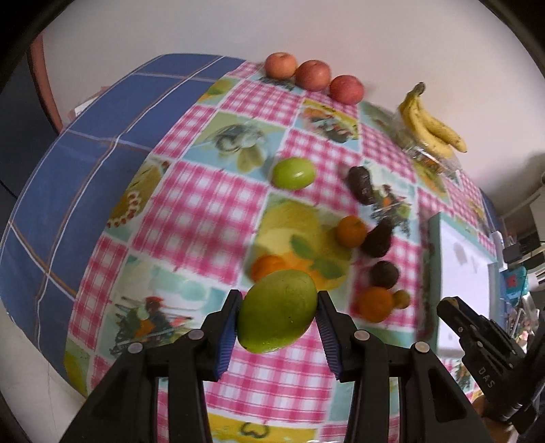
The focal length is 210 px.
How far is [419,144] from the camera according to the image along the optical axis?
0.310 m

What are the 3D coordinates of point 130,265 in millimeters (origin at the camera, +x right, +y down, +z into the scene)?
(-147, 26, 175)

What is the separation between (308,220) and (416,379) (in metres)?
0.203

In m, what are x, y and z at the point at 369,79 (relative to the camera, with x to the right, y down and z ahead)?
(0.224, -0.382, 0.354)

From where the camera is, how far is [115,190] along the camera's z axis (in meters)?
0.198

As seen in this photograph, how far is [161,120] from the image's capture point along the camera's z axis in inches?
9.87

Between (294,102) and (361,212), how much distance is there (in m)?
0.231

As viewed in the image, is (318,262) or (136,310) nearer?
(136,310)

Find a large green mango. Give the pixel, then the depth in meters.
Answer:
(278, 312), 0.089 meters

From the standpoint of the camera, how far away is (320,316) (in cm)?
9.8

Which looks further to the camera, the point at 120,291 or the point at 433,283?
the point at 433,283

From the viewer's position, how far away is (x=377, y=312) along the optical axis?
0.184 meters

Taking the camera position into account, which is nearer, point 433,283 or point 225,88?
point 433,283

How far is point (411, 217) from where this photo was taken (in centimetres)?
28.2

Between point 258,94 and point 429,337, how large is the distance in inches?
18.20

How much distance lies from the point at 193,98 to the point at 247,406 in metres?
0.437

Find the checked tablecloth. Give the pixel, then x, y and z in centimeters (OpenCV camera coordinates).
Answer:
[191, 204], at (-9.2, -3.8, 21.3)

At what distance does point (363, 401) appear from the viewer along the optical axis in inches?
1.59

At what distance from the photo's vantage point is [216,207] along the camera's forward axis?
0.219 meters
